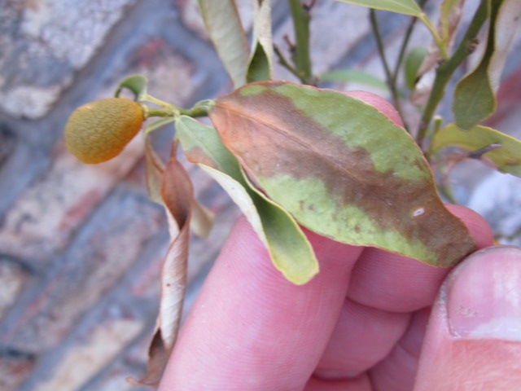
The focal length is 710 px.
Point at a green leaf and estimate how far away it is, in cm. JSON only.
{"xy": [341, 169], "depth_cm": 16.5}
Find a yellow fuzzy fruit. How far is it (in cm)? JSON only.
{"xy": [102, 129], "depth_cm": 17.2}
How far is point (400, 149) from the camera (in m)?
0.161
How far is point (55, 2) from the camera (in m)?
0.246
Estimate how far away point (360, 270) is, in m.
0.238
